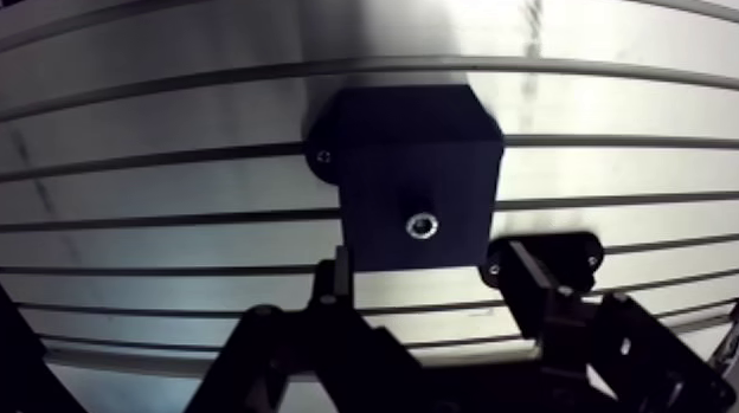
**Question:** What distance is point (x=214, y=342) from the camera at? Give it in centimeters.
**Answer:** Point (x=214, y=342) sits about 38.2 cm away.

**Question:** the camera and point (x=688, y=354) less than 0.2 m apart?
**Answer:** yes

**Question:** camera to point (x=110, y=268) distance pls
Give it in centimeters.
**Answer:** Around 32.6 cm.

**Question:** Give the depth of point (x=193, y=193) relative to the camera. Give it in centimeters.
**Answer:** About 28.7 cm.

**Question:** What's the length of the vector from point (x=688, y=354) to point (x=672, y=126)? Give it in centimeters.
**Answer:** I get 22.8 cm.

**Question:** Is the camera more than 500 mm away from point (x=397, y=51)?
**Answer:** no

